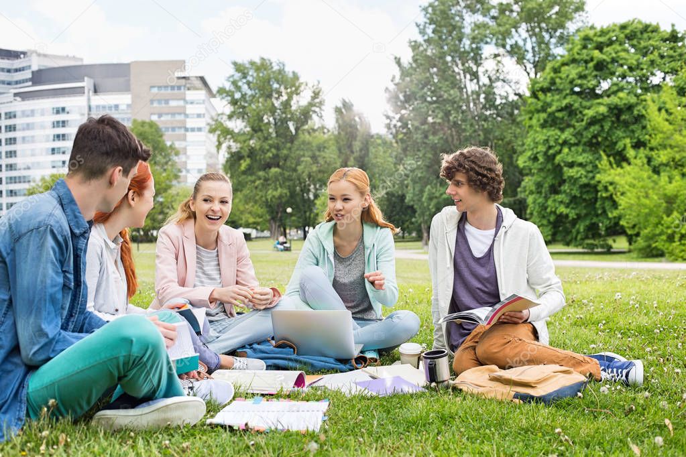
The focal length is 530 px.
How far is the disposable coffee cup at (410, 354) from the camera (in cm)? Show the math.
Edge pixels: (416, 343), (416, 368)
Actual span across the view ≈ 16.7 cm
Span in the image = 368 − 343 = 25 px
Distance = focal length × actual span ÷ span in the image = 530 × 16.7 ÷ 25 = 354.0 cm
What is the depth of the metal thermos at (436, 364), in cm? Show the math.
Edge pixels: (436, 349), (436, 384)
Actual span across the view ≈ 19.0 cm
Span in the image = 384 − 349 = 35 px
Distance = focal length × actual span ÷ span in the image = 530 × 19.0 ÷ 35 = 287.7 cm
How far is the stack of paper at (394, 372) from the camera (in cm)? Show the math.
Edge pixels: (364, 368), (426, 380)
Actual span across the view ≈ 38.2 cm
Span in the image = √((426 − 364)² + (380 − 368)²) = 63 px
Distance = focal length × actual span ÷ span in the image = 530 × 38.2 ÷ 63 = 321.4 cm
